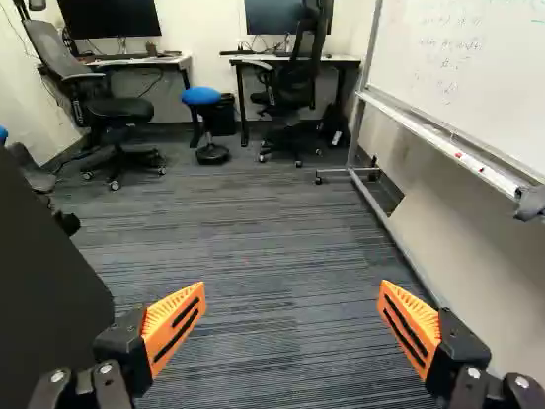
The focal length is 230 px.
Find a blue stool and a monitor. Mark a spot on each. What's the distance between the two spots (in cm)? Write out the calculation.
Blue stool: at (200, 98), depth ≈ 187.3 cm
Monitor: at (93, 12), depth ≈ 196.3 cm
Gap in the image plane ≈ 130.6 cm
Depth gap = 196.3 − 187.3 = 9.0 cm
Straight-line distance = √(gap in the image plane² + depth gap²) = √(130.6² + 9.0²) = 130.9 cm
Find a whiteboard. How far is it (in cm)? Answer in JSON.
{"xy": [490, 60], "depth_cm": 71.3}
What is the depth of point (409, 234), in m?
1.361
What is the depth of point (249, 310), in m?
1.108
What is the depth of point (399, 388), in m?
0.877
